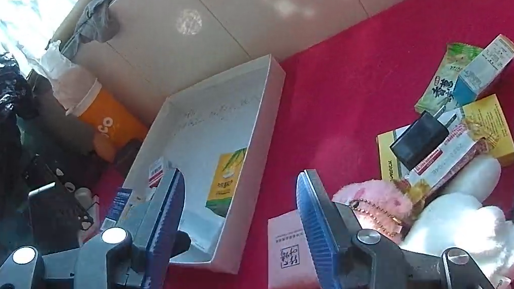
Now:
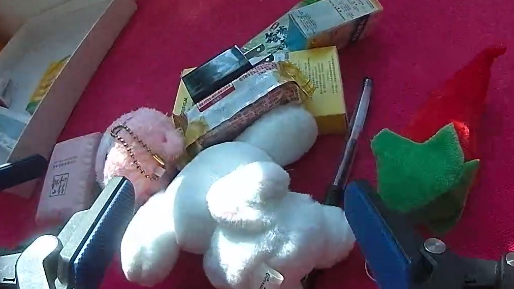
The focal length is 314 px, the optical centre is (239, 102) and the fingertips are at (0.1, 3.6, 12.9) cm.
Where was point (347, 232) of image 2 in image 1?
out of view
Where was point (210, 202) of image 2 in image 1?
[457, 243]
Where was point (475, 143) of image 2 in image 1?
out of view
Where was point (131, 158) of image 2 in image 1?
[378, 225]
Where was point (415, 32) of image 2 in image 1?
out of view
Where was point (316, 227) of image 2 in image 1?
out of view
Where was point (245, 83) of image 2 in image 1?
[449, 146]
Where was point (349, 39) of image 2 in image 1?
[499, 82]
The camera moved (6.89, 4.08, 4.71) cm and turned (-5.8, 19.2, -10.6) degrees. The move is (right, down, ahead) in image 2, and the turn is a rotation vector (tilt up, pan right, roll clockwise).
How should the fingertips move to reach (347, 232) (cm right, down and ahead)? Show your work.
Same point in image 1: out of view, so can't triangulate
Estimated depth ≈ 12.2 cm
Right of the camera ≈ 4.7 cm
Down from the camera ≈ 5.7 cm
From the fingertips = (right, down, depth) - fingertips = (4.7, 5.7, 12.2) - (0.1, 3.6, 12.9) = (4.6, 2.1, -0.7) cm
Would closing now pinch that exact spot? maybe
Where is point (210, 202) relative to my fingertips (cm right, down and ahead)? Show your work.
Same point in image 1: (457, 243)
Lens distortion: too large to triangulate
Estimated depth ≈ 12.0 cm
Right of the camera ≈ -1.1 cm
Down from the camera ≈ 4.0 cm
From the fingertips = (right, down, depth) - fingertips = (-1.1, 4.0, 12.0) - (0.1, 3.6, 12.9) = (-1.2, 0.4, -0.9) cm
Would closing now pinch that exact spot? yes
